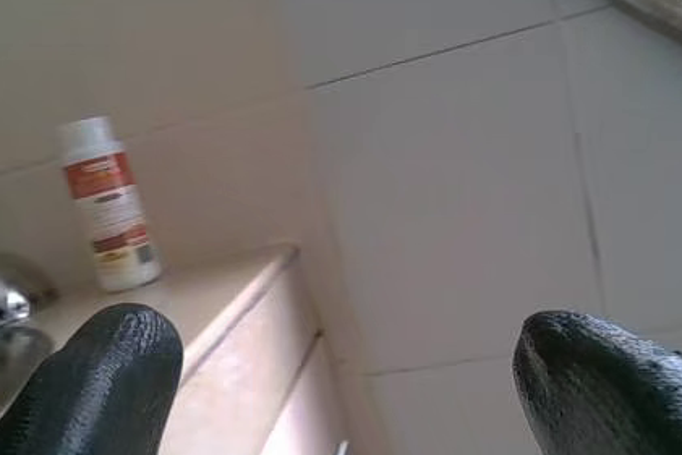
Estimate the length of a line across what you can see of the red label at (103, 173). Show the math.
Real span ≈ 4.6 cm
Opposite edges: (68, 183), (127, 167)
Span in the image = √((127 - 68)² + (183 - 167)²) = 61 px
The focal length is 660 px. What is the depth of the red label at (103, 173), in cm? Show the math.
Distance from the camera = focal length × real span / span in the image = 660 × 4.6 / 61 = 49.8 cm
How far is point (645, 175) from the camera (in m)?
0.49
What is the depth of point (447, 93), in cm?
50.3
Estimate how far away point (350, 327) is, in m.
0.56
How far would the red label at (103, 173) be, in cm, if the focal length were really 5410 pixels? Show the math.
Distance from the camera = focal length × real span / span in the image = 5410 × 4.6 / 61 = 408.0 cm
